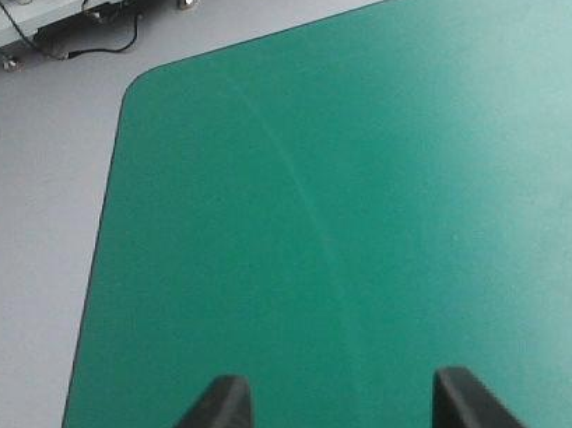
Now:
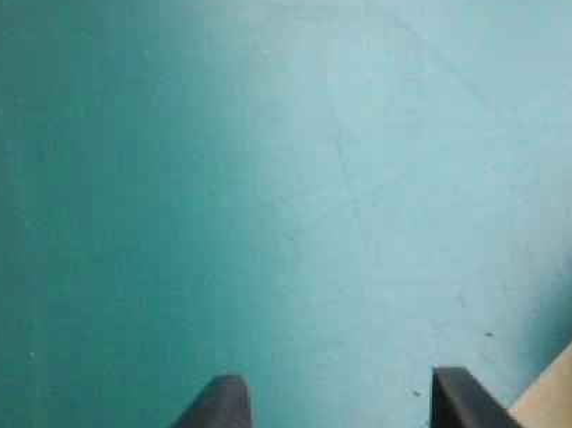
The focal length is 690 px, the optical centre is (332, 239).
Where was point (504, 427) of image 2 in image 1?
on the gripper
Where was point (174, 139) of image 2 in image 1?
[480, 312]
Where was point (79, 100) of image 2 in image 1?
[399, 277]
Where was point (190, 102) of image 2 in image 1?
[494, 279]
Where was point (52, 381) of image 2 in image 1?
out of view
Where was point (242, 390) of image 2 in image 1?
on the gripper
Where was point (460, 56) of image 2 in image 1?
out of view
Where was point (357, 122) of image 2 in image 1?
out of view
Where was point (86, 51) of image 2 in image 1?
[404, 236]
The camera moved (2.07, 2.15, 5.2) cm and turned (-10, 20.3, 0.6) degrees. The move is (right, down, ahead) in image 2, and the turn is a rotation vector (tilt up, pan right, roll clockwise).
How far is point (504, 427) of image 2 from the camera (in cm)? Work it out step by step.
In image 1: it moves with the camera, so can't triangulate
Estimated depth ≈ 9.4 cm
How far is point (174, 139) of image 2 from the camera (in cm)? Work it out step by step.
In image 1: (480, 312)
Lens distortion: small
Corrected for the turn = (480, 312) rotated by (10, -20.3, -0.6) degrees = (232, 190)
Parallax in x = 232 - 174 = 58 px
Pixels from centre = 232 - 332 = -100 px
Depth = (focal length × move right - pixels from centre × move ahead) / parallax = (690 × 2.07 - (-100) × 5.2) / 58 = (1428.3 - (-520)) / 58 = 1948.3 / 58 = 33.6 cm
